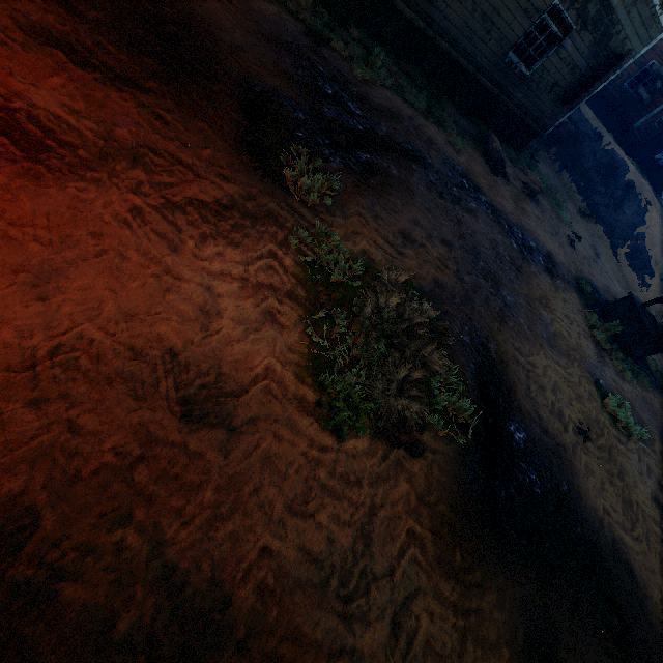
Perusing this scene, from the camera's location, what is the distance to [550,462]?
16.1ft

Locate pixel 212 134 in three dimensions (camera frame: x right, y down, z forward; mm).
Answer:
(-1428, -2377, 3992)

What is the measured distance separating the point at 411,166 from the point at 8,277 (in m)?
6.92

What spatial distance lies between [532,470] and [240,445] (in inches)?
163

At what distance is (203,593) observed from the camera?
2.09 m

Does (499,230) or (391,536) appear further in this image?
(499,230)

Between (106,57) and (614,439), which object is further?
(614,439)

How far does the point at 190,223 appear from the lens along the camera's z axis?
326 cm

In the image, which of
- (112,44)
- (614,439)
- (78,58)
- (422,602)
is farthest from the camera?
(614,439)

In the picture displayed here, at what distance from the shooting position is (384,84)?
8.38 meters

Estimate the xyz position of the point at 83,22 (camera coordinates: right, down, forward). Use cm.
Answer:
(-272, -339, 364)

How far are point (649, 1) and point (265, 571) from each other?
56.8ft

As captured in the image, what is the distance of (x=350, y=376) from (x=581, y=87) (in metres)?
15.9

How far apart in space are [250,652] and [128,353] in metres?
2.14

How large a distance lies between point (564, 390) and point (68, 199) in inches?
302

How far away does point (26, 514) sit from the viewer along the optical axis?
1826 mm

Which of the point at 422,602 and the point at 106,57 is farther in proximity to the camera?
the point at 106,57

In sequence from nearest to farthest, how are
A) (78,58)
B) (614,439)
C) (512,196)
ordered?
(78,58), (614,439), (512,196)

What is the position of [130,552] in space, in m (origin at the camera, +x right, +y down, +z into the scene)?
(-1.20, 1.32, 1.98)

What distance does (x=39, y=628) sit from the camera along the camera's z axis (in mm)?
1681

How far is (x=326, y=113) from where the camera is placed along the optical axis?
594cm

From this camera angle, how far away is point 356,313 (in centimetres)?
395

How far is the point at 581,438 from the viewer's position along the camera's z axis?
18.8 ft
